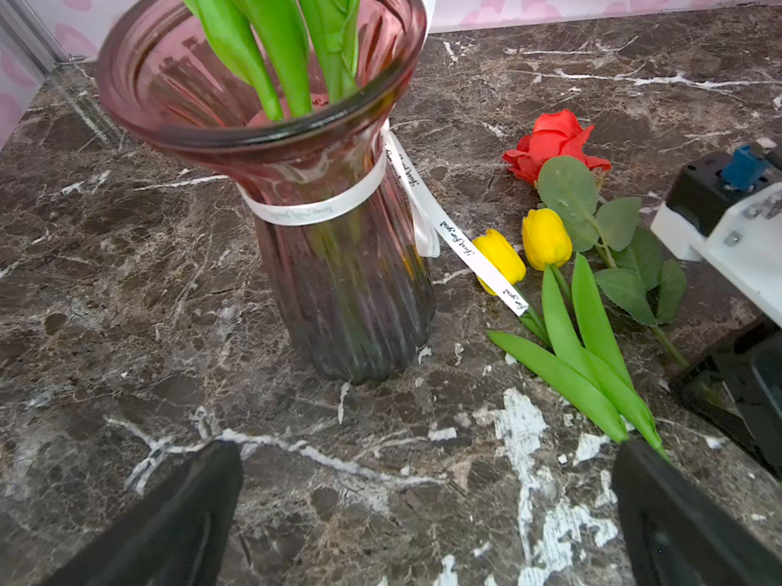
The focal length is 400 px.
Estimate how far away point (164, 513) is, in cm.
6.7
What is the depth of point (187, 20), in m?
0.138
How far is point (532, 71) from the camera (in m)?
0.453
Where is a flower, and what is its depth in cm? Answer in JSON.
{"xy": [557, 137], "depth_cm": 34.1}
